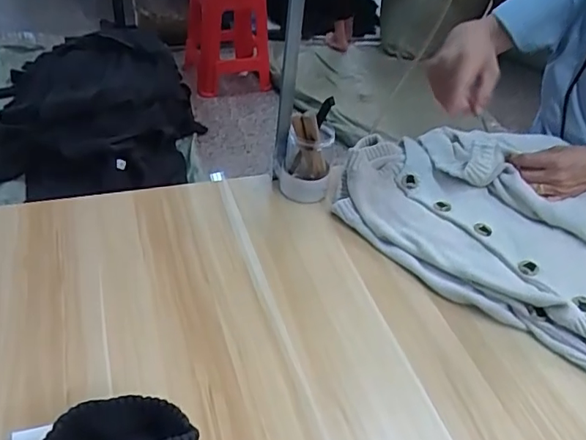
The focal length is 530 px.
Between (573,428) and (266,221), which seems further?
(266,221)

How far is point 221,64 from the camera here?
8.918 ft

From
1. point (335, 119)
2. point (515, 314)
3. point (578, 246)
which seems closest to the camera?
point (515, 314)

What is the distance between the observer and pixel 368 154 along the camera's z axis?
94.2 cm

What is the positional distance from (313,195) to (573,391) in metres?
0.47

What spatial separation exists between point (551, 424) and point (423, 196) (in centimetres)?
39.8

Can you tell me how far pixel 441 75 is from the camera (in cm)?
74.6

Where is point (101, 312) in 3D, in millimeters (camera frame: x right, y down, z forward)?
(-240, 116, 669)

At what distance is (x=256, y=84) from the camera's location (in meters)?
2.76

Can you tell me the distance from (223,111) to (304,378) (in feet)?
6.82

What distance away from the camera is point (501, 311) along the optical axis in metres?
0.74

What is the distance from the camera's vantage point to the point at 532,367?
0.70 meters

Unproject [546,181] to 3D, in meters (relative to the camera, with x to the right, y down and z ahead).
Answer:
(0.406, -0.062, 0.858)

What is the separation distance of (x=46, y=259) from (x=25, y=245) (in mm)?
40

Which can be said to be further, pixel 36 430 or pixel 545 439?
pixel 545 439

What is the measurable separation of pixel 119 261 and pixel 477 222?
1.776 ft

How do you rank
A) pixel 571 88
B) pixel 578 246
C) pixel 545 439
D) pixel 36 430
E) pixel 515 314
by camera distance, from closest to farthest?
pixel 36 430, pixel 545 439, pixel 515 314, pixel 578 246, pixel 571 88

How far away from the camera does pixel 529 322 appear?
71.9cm

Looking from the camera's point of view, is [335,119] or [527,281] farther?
[335,119]

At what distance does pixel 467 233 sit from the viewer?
0.82 metres

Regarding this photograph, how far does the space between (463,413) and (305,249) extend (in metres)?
0.35

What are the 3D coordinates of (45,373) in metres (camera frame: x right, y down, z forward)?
(-0.288, 0.178, 0.620)

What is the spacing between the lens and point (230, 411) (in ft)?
1.93
